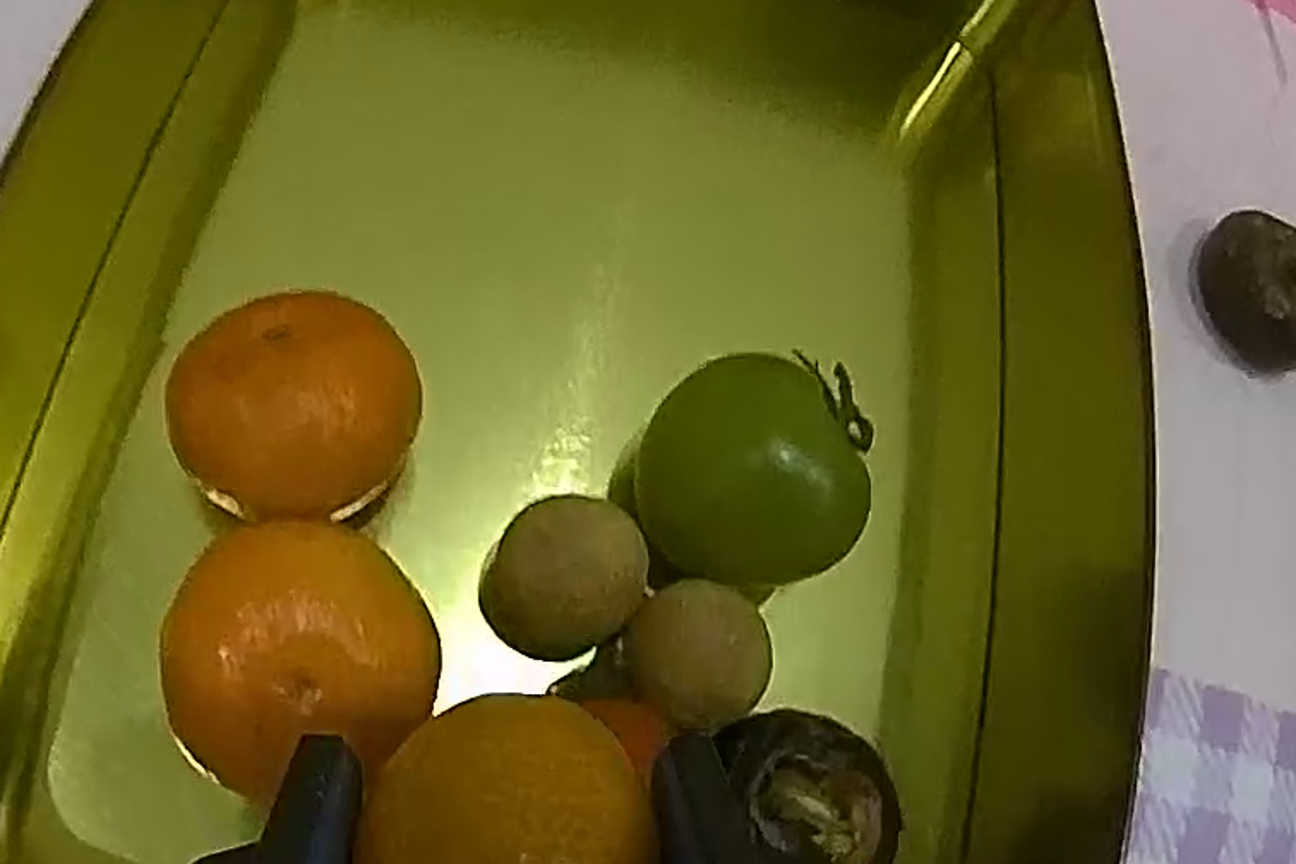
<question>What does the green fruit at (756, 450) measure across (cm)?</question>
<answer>3.6 cm</answer>
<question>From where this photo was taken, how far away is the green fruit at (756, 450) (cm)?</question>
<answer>15.4 cm</answer>
